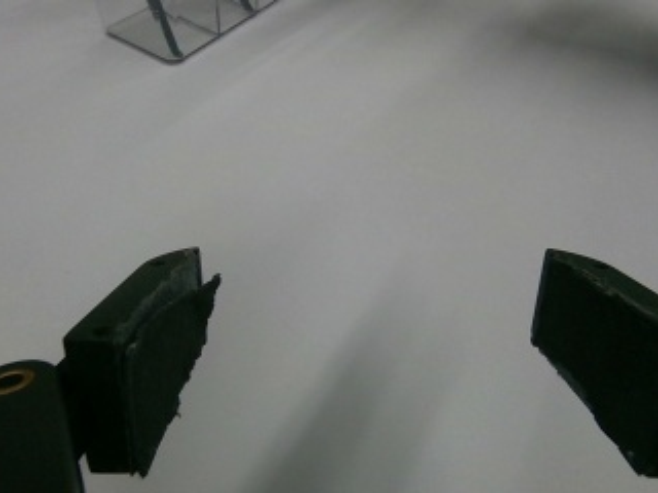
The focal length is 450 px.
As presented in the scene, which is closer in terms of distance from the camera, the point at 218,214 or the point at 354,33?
the point at 218,214

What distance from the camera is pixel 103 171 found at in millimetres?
216

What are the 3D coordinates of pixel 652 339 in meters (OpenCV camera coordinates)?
(0.049, 0.014, 0.067)

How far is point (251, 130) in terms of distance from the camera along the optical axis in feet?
0.804

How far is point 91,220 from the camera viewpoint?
7.81 inches

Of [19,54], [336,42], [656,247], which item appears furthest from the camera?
[336,42]

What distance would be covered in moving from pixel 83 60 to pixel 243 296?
0.186 m

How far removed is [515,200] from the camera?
24.0 cm

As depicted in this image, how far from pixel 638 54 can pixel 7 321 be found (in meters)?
0.455

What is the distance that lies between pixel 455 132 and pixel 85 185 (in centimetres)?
20.3

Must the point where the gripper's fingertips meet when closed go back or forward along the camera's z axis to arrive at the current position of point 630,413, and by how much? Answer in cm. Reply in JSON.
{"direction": "back", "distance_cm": 4.3}

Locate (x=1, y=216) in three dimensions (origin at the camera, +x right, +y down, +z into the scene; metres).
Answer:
(-0.143, -0.013, 0.194)

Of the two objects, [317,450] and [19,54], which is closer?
[317,450]

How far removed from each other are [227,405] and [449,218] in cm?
13.8

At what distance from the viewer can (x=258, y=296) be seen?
18.8 centimetres

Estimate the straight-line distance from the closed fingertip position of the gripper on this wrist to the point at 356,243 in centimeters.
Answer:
9.7

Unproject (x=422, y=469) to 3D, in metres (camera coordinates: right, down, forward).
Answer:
(0.033, 0.079, 0.157)

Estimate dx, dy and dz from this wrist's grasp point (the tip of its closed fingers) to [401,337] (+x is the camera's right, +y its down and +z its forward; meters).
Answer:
(0.020, 0.030, 0.072)

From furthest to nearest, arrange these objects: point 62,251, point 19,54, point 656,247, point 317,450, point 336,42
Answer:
point 336,42 > point 19,54 > point 656,247 > point 62,251 > point 317,450

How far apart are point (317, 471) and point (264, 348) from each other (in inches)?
1.92

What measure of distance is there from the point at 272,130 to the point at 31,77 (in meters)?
0.138

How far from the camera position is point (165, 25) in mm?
259

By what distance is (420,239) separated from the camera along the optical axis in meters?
0.216

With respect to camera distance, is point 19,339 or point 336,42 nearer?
point 19,339

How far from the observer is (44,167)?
0.213m

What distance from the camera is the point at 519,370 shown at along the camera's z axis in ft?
0.603

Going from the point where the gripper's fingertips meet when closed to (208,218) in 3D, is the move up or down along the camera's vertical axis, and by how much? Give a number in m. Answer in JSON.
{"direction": "up", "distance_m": 0.020}
